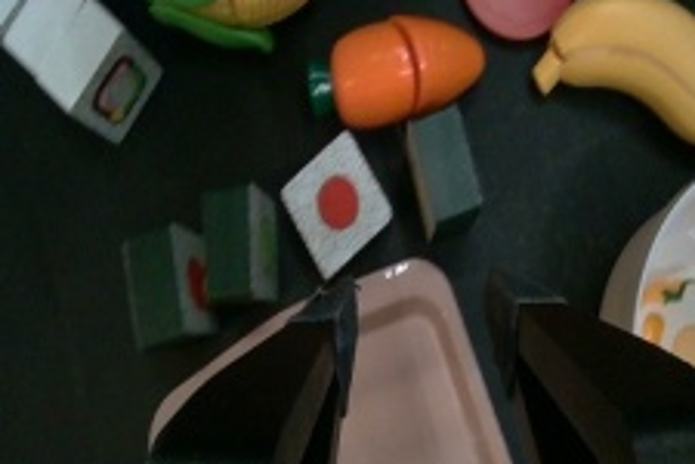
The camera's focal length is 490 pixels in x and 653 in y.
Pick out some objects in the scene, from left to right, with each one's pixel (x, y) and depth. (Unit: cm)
- white toy block: [335, 202]; 21.7 cm
- orange toy carrot: [396, 69]; 21.4 cm

